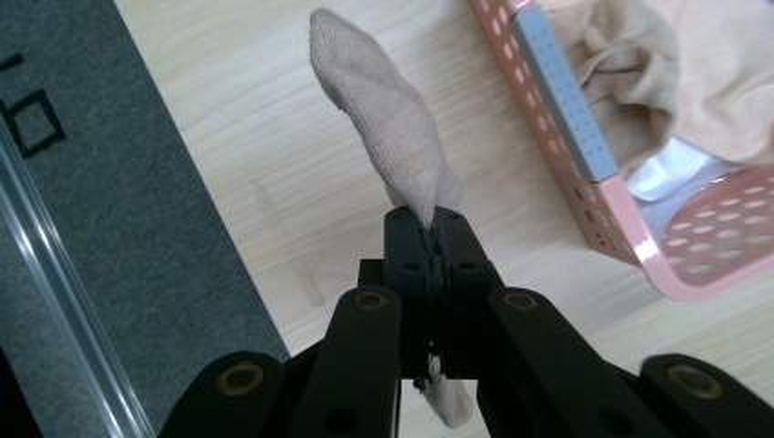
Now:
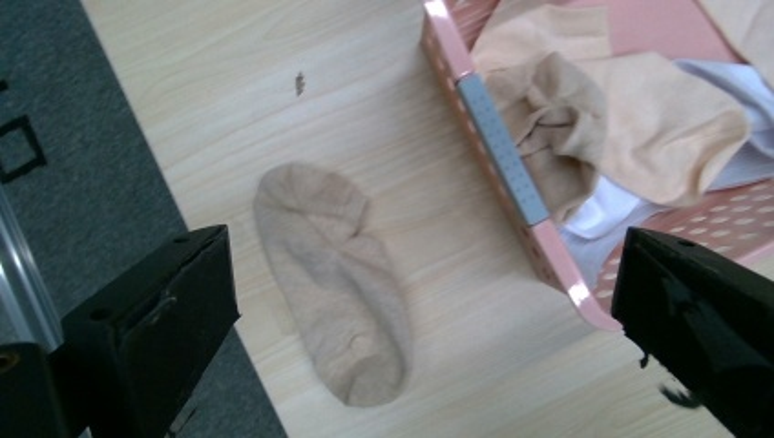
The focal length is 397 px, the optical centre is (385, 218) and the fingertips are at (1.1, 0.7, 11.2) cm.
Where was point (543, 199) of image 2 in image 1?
[611, 152]
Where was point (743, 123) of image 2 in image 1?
out of view
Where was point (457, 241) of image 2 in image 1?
[499, 205]
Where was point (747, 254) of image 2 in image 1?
out of view
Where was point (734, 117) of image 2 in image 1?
out of view
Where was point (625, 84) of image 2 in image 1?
[698, 24]
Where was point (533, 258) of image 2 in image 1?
[586, 222]
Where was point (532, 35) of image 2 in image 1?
out of view
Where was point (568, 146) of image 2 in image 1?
[638, 92]
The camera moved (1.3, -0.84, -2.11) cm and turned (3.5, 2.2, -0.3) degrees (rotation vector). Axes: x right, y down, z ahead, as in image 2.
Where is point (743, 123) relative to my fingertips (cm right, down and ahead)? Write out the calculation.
Same point in image 1: out of view, so can't triangulate
Estimated depth: about 24.2 cm
Right of the camera: about 22.1 cm
Down from the camera: about -5.9 cm
From the fingertips = (right, down, depth) - fingertips = (22.1, -5.9, 24.2) - (1.1, 0.7, 11.2) = (21.0, -6.6, 13.0) cm
Is that point where the fingertips would close? no
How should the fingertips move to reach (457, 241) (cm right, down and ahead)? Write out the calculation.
Same point in image 1: (499, 205)
Lens distortion: small
Without the rotation = (499, 205) rotated by (-3.5, -2.2, 0.3) degrees = (483, 230)
Parallax in x = 483 - 457 = 26 px
Pixels from centre = 483 - 385 = 98 px
Depth = (focal length * move right - pixels from centre * move ahead) / parallax = (397 * 1.3 - 98 * (-2.11)) / 26 = (516.1 - (-206.78)) / 26 = 722.88 / 26 = 27.8 cm
Right of the camera = (x - centre x) * depth / focal length = (457 - 385) * 27.8 / 397 = 5.0 cm
Down from the camera = (y - centre y) * depth / focal length = (241 - 218) * 27.8 / 397 = 1.6 cm
From the fingertips = (right, down, depth) - fingertips = (5.0, 1.6, 27.8) - (1.1, 0.7, 11.2) = (3.9, 0.9, 16.6) cm
Is that point where the fingertips would close? no
